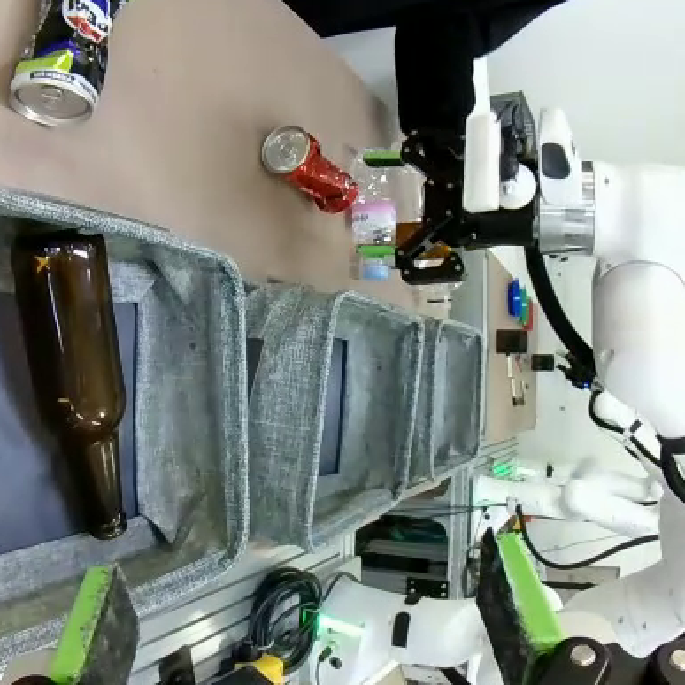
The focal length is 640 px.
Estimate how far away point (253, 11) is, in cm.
57.8
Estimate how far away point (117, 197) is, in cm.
44.0
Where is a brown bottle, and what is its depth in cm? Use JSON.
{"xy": [62, 294], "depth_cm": 34.1}
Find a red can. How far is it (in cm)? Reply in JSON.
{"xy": [291, 149], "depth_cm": 58.8}
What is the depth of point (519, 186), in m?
0.475
